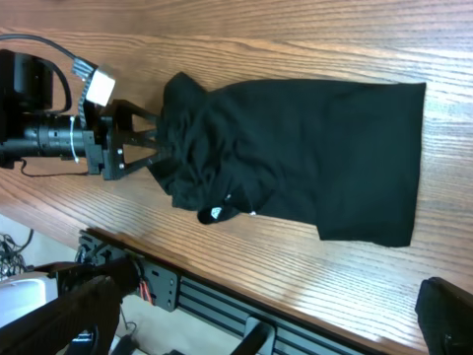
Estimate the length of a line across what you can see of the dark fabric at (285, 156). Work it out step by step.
Actual size ≈ 18.1 cm
Endpoints: (281, 217), (291, 80)
Size in pixels = √((291 − 281)² + (217 − 80)²) = 137 px
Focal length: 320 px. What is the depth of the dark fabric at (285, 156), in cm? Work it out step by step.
Depth = focal length × actual size ÷ size in pixels = 320 × 18.1 ÷ 137 = 42.3 cm
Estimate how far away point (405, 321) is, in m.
0.388
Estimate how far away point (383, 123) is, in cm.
36.7
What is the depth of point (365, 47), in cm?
38.1
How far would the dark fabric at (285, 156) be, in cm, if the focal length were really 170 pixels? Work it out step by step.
Depth = focal length × actual size ÷ size in pixels = 170 × 18.1 ÷ 137 = 22.5 cm
